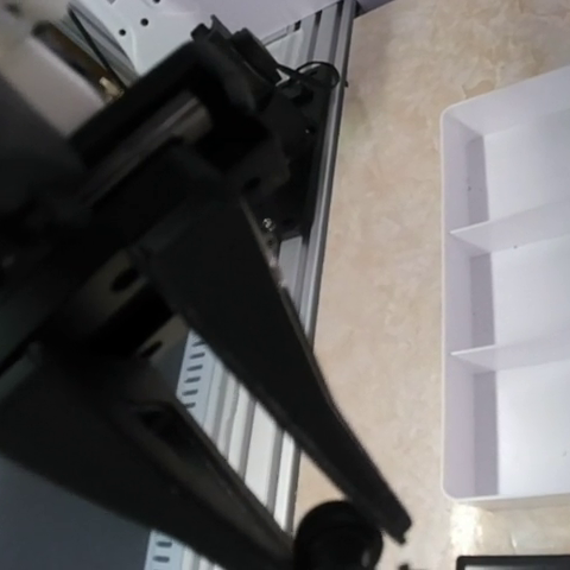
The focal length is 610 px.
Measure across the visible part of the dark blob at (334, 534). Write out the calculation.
Real size ≈ 1.8 cm
Edge pixels: (296, 534), (381, 534)
Size in pixels = 381 − 296 = 85 px
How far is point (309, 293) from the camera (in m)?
0.453
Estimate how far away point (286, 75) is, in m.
0.588
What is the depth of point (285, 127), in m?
0.505
